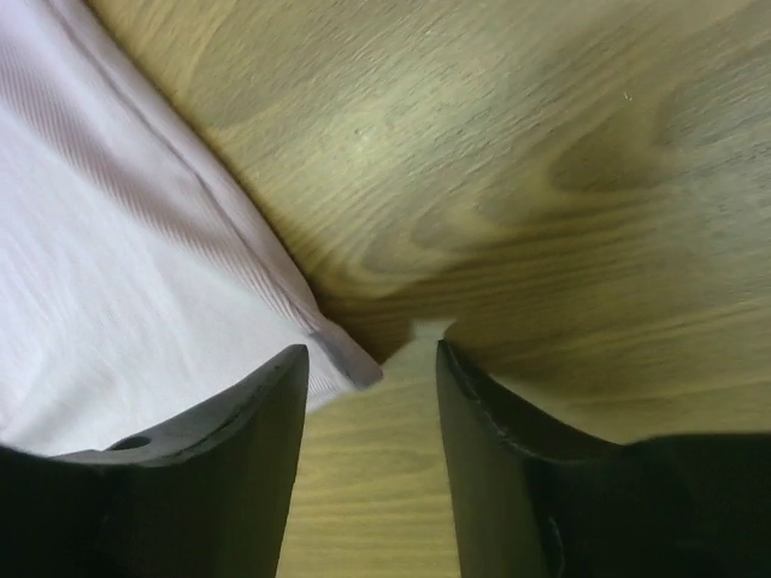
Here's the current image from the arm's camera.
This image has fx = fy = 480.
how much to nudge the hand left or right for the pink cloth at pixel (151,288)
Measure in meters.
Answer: Close to 0.100 meters to the left.
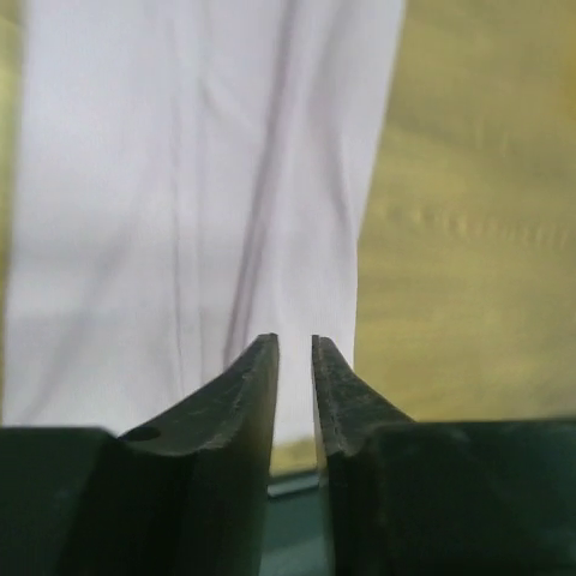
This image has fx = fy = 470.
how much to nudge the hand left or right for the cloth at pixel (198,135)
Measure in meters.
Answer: Close to 0.054 meters to the left.
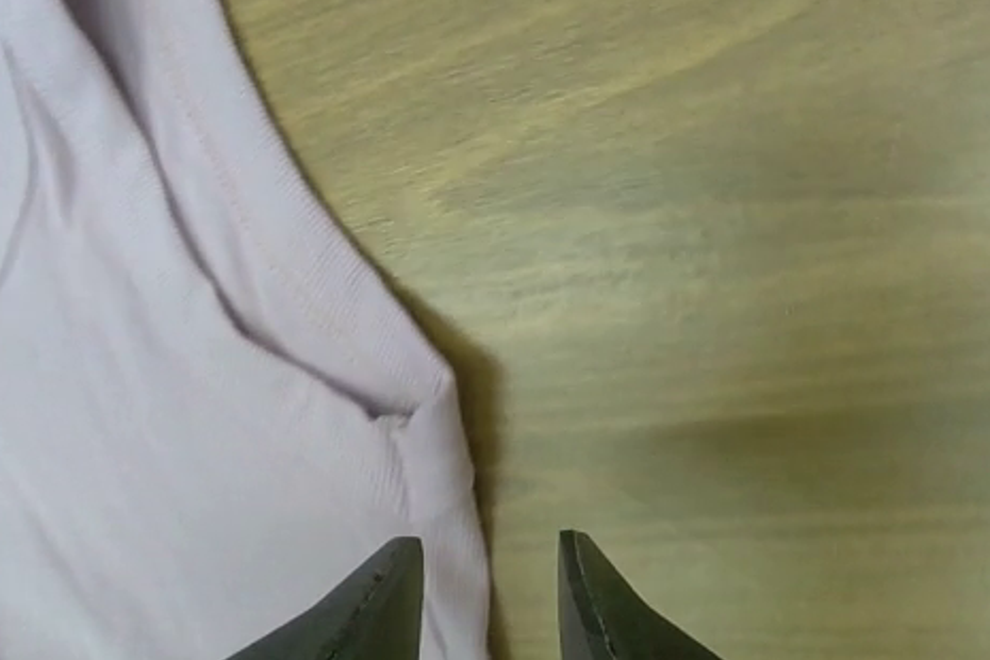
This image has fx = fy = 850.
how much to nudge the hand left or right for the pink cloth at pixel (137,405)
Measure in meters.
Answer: Close to 0.112 meters to the left.
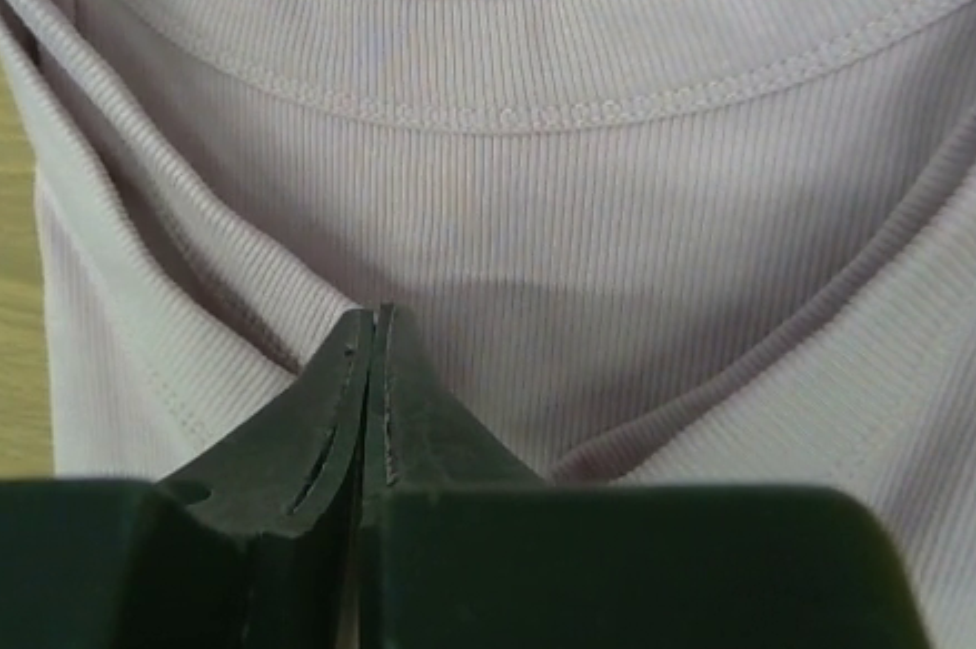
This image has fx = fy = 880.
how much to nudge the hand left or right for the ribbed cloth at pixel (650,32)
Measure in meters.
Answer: Close to 0.046 meters to the right.
